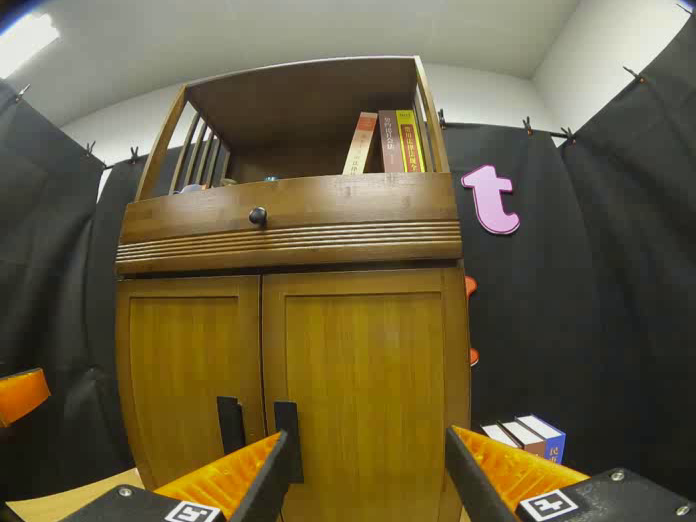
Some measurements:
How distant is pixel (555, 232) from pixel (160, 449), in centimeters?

Somewhere around 122.4 cm.

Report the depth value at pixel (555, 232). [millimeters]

About 899 mm from the camera.

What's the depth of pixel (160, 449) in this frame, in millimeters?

Somewhere near 376 mm.

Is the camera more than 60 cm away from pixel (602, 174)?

Yes.

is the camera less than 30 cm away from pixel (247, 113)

No.

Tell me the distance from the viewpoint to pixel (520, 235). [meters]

Approximately 0.914 m.

